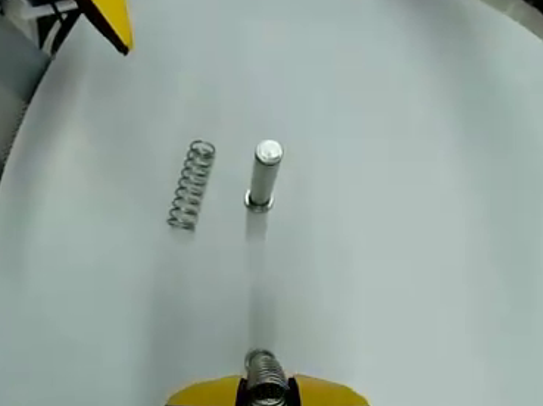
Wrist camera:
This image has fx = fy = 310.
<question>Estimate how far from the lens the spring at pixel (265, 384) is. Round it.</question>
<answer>4 inches</answer>
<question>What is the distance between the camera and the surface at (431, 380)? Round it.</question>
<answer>6 inches</answer>
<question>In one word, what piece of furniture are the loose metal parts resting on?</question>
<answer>Table</answer>
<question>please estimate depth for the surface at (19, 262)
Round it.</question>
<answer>6 inches</answer>
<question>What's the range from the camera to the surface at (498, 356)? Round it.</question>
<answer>6 inches</answer>
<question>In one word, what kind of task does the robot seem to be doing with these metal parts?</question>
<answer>Assembly</answer>
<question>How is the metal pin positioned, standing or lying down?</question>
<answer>Standing upright</answer>
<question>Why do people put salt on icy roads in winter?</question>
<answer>To melt the ice</answer>
